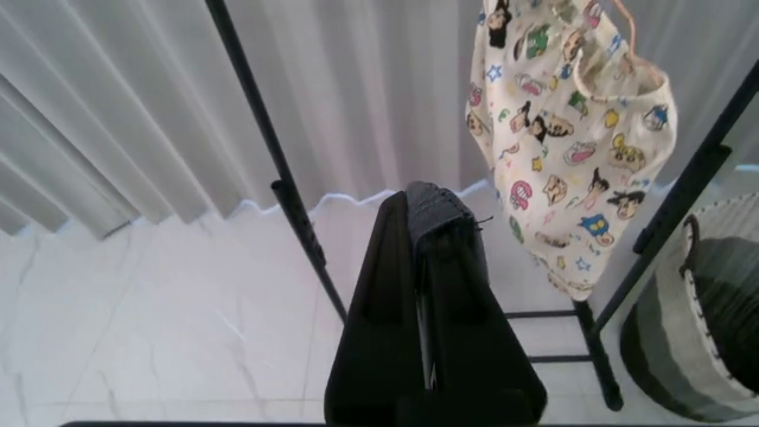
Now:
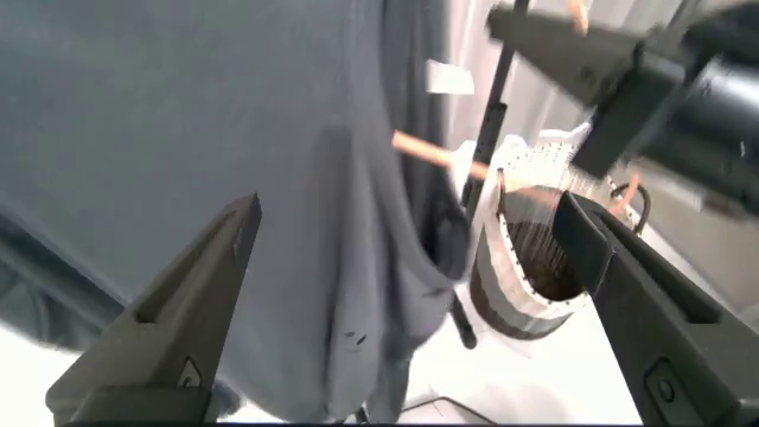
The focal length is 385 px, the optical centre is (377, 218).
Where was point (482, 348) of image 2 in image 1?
[629, 415]
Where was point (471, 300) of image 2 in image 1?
[620, 357]
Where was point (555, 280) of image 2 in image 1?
[742, 356]
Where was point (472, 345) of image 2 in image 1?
[617, 408]
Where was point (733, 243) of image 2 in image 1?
out of view
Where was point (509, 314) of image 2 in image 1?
[678, 389]
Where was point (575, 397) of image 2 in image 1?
out of view
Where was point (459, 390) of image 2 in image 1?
out of view
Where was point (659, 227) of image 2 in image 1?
out of view
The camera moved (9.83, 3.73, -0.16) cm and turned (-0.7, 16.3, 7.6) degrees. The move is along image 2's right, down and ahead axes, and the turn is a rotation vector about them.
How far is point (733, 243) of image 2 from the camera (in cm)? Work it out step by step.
In image 1: out of view, so can't triangulate
Depth ~ 121.3 cm
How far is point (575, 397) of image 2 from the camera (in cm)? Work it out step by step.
In image 1: out of view, so can't triangulate
Depth ~ 107.1 cm
